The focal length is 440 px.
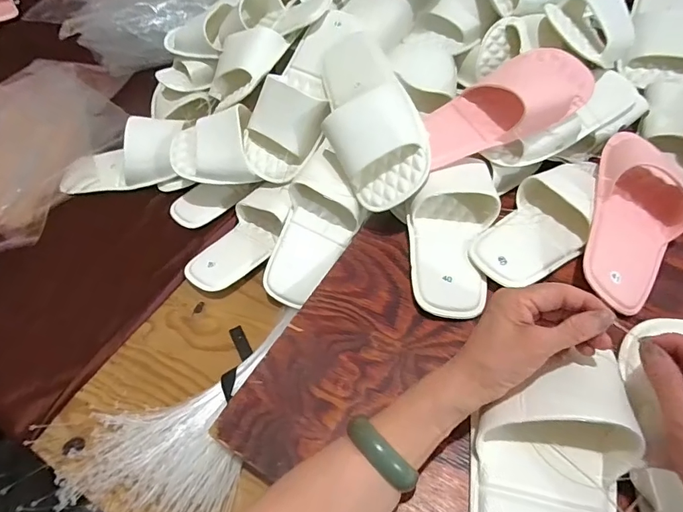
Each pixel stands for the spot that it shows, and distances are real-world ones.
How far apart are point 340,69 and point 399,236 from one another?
0.23 m

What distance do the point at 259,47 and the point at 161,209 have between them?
0.28m

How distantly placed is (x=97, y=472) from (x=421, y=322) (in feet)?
1.13

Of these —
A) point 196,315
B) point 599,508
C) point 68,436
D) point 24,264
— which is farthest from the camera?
point 24,264

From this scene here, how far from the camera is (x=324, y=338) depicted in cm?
44.7

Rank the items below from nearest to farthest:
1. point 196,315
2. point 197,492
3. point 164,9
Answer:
point 197,492
point 196,315
point 164,9

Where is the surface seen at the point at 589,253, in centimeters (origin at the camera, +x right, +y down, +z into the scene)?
(24.8, -0.3, 43.2)

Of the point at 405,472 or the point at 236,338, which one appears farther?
the point at 236,338

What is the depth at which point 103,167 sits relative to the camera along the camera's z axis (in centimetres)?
72.2

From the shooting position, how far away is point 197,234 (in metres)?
0.63

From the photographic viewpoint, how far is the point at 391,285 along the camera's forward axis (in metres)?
0.48

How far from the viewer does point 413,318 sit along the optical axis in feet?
1.49

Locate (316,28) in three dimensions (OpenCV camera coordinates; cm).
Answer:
(-3.4, -31.3, 59.4)

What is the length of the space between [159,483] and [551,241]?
469 millimetres

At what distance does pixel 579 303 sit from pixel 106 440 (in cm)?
45.3

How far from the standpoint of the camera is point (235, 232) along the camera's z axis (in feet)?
2.02

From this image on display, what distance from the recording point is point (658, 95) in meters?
0.56

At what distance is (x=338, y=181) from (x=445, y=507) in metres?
0.35

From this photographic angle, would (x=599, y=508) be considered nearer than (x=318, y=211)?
Yes

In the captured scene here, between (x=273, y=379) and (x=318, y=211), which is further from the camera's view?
(x=318, y=211)

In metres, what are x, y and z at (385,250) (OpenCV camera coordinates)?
(0.052, -0.007, 0.512)

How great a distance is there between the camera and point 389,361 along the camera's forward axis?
42.6cm

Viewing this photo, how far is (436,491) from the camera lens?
0.36 metres
